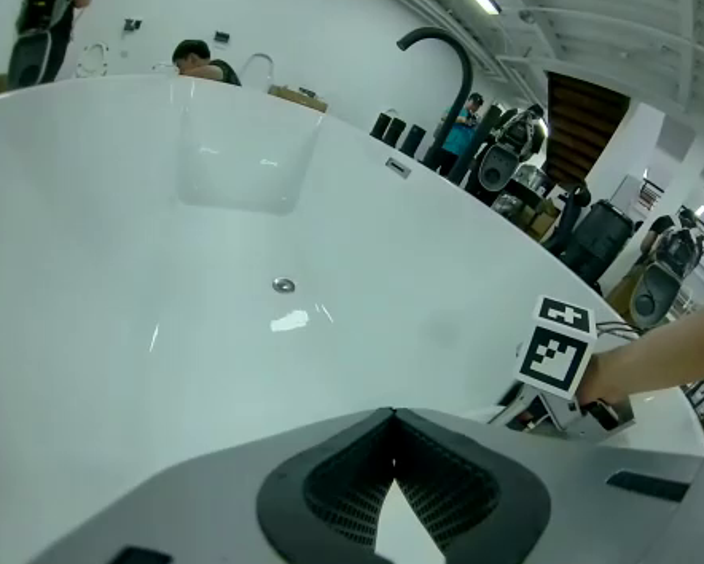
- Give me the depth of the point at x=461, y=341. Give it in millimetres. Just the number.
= 393
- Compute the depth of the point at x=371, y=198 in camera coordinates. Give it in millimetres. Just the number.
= 648
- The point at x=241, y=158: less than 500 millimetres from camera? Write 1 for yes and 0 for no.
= 0
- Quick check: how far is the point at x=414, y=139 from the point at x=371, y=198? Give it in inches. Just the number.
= 7.8
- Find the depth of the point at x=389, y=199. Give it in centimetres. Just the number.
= 59.0
